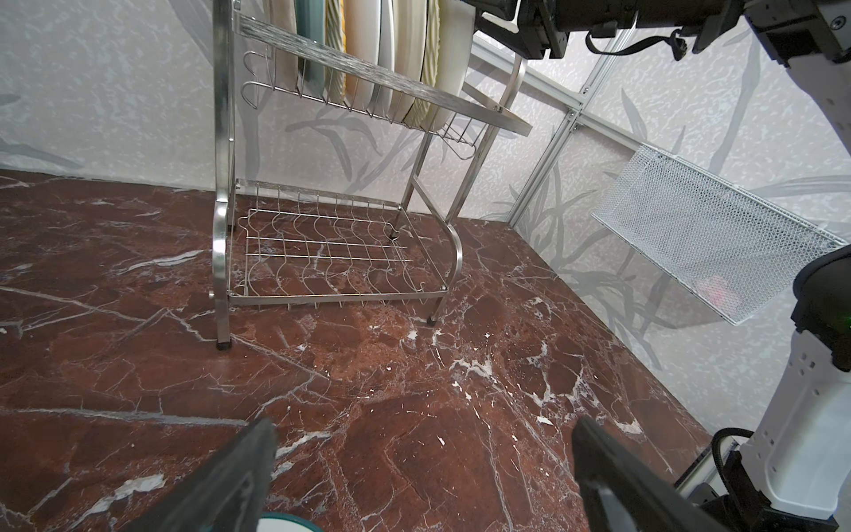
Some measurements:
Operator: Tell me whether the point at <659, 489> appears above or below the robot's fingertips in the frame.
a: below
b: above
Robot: a
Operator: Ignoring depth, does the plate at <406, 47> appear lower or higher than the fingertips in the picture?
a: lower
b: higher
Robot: b
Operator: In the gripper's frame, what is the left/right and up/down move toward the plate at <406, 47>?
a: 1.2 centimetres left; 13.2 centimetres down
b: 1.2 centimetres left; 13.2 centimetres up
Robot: b
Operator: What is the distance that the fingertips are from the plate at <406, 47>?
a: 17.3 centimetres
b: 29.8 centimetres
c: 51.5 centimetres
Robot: b
